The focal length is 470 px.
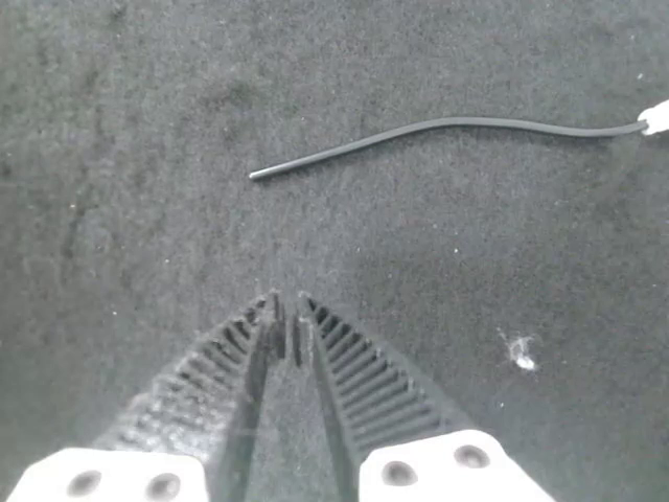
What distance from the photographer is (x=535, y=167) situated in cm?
15.3

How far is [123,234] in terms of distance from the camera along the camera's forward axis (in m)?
0.163

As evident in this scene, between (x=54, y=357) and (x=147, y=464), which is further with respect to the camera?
(x=54, y=357)

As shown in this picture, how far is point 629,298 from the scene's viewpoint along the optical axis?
0.148 m

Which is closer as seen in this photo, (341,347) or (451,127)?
(341,347)

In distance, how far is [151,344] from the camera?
0.159 metres

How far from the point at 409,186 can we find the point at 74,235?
0.115m

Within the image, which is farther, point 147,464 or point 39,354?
point 39,354

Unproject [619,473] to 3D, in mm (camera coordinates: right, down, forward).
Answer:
(88, 70, 144)

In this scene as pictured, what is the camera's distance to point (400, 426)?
87 mm

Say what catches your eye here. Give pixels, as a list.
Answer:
- loose black cord (418, 127)

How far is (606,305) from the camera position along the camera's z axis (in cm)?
14.8

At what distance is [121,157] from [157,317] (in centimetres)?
5.7

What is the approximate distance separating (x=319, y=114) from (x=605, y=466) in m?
0.143

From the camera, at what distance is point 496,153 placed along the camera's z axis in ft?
0.507

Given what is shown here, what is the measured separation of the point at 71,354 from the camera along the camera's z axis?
6.35 inches

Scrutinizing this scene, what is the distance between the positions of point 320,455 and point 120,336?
7.7 cm

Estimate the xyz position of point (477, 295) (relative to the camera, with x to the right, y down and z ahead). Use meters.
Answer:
(0.047, 0.016, 0.151)
